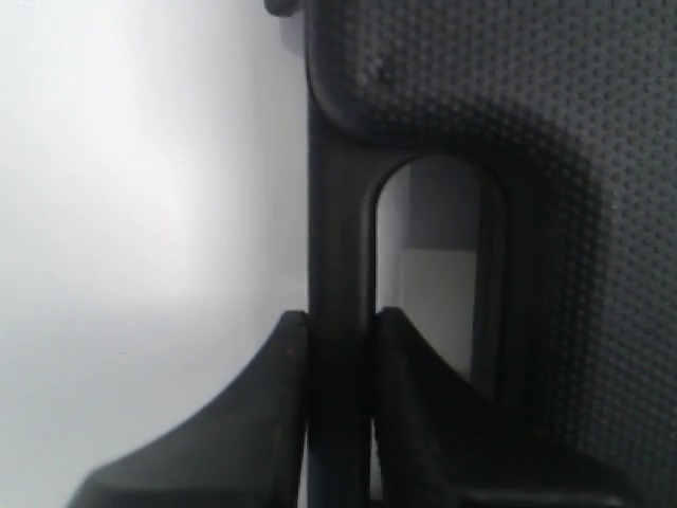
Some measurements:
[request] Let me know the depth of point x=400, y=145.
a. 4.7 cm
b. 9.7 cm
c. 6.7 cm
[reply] b.
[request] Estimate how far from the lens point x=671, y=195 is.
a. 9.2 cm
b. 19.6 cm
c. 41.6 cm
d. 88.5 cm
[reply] a.
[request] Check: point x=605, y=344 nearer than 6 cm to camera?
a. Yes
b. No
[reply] b.
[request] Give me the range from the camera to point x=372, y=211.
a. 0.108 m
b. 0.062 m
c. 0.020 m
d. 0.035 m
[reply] a.
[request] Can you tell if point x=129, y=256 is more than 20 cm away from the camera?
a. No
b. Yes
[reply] a.
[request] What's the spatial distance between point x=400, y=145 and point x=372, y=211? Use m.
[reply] 0.017 m.
